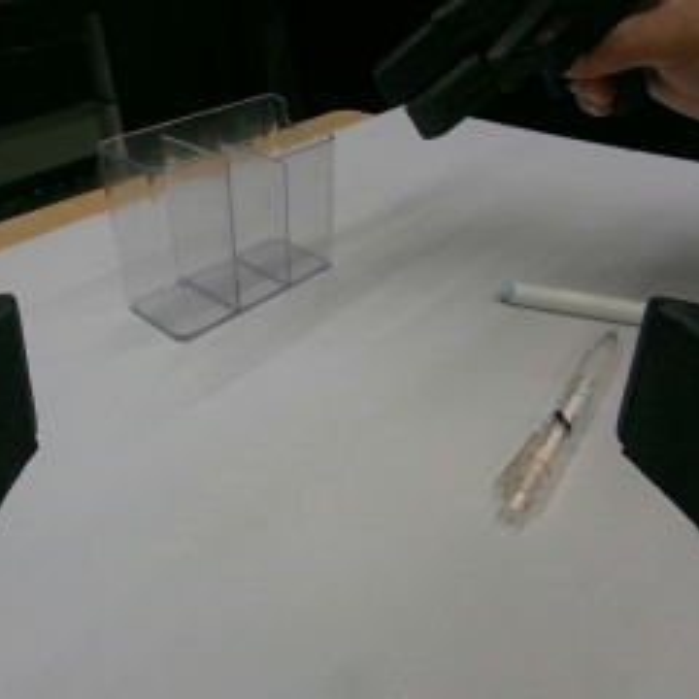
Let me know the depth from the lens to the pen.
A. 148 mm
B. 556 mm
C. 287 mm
C.
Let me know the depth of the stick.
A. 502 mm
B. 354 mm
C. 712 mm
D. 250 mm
B.
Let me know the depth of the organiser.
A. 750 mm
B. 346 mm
B.
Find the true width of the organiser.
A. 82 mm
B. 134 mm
B.
